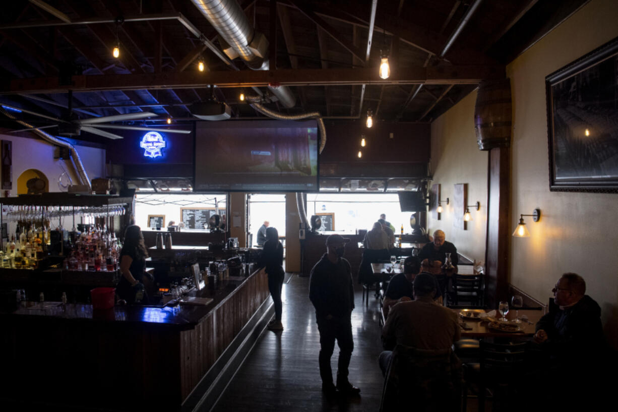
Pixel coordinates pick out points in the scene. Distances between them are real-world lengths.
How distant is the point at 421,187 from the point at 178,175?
7000 mm

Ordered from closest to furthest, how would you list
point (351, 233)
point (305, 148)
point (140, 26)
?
point (140, 26) → point (305, 148) → point (351, 233)

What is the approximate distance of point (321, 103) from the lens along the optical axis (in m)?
10.3

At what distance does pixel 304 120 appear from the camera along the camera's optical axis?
909 cm

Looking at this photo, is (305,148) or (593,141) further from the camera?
(305,148)

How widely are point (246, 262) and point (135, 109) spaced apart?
21.5 ft

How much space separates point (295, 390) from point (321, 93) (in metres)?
7.24

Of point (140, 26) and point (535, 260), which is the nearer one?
point (535, 260)

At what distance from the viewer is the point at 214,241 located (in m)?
10.6

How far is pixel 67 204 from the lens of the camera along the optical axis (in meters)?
5.49

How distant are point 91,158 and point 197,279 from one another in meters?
8.33

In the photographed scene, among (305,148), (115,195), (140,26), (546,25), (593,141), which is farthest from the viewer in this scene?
(305,148)

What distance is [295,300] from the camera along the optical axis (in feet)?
25.6

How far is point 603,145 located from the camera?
3.10 metres

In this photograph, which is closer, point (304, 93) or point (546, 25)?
point (546, 25)

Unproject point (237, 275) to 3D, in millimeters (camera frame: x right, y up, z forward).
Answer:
(-1056, -1030, 5633)

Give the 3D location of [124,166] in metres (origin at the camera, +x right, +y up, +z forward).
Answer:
(-5.60, 1.21, 11.54)

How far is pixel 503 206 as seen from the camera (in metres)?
5.23

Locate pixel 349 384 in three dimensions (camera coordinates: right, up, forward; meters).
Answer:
(0.43, -1.91, 4.09)

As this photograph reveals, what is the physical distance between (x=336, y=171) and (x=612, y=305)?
8015 millimetres

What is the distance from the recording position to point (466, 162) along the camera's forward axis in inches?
291

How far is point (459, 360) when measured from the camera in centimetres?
268

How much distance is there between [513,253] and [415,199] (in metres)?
5.34
